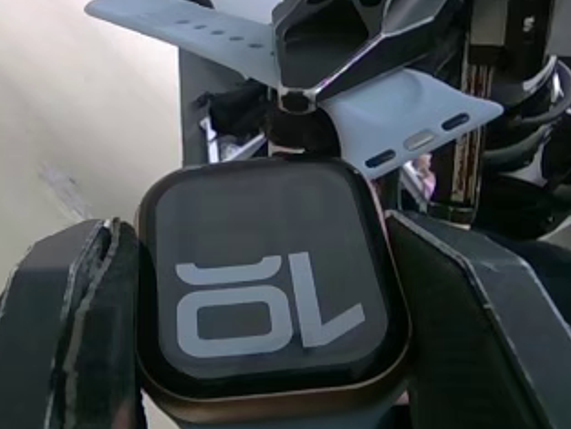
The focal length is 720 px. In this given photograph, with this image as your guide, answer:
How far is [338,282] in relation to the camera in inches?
3.64

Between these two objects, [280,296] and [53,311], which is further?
[280,296]

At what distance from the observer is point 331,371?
84 mm

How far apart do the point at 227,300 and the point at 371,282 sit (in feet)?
0.060

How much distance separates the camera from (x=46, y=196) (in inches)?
8.31

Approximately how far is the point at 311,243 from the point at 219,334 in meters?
0.019

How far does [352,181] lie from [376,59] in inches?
1.17

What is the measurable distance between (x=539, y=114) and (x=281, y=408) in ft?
0.799

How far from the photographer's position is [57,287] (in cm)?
7.2

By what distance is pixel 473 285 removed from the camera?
0.077 m

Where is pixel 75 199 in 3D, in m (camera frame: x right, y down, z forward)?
(-0.069, -0.004, 0.227)

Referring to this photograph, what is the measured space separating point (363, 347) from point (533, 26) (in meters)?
0.112

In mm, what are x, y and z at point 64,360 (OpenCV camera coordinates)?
(-20, 13, 64)

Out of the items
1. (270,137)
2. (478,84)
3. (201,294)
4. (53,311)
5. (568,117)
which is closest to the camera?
(53,311)

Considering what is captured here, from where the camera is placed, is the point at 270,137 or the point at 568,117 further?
the point at 568,117

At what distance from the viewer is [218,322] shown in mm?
88

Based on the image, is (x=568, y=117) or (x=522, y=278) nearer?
(x=522, y=278)

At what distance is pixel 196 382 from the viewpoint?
8.2cm

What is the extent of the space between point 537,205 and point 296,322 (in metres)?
0.275

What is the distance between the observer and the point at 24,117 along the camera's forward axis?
0.229 metres

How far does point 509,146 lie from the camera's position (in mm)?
305

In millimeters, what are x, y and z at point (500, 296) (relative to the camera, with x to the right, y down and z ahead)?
(21, 8, 74)

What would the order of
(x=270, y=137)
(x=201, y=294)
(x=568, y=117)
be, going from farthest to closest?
(x=568, y=117)
(x=270, y=137)
(x=201, y=294)
